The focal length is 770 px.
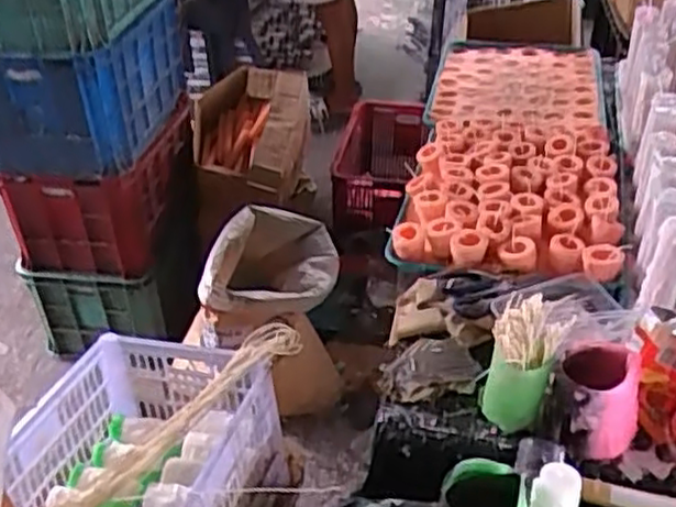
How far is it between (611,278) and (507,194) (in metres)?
0.201

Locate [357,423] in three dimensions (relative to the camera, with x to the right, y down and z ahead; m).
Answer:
(0.045, 0.389, 1.780)

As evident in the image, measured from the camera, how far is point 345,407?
178.7cm

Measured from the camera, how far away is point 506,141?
1.312 m

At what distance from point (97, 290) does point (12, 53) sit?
555 millimetres

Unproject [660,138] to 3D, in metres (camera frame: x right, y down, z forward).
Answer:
(0.464, -0.166, 1.127)

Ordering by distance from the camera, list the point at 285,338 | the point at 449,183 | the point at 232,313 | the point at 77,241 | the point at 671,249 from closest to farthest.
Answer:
the point at 671,249
the point at 285,338
the point at 449,183
the point at 232,313
the point at 77,241

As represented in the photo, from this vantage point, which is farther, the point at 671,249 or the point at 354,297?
the point at 354,297

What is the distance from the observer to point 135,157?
1.587m

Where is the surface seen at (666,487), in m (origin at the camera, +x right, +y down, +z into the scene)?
(0.354, 0.252, 0.852)

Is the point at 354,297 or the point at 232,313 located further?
the point at 354,297

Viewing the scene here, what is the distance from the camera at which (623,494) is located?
0.820 meters

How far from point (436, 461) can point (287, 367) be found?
30.61 inches

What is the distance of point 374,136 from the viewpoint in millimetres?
2220

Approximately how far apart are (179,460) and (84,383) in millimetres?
202

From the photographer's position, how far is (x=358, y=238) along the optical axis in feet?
6.569

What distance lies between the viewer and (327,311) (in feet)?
6.448

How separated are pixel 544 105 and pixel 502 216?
456mm

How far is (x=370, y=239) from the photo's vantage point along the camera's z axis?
6.532 ft

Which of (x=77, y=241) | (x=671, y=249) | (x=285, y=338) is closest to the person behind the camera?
(x=671, y=249)

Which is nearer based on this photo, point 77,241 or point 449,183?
point 449,183

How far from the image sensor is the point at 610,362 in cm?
85.0

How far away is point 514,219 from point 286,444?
1.590ft
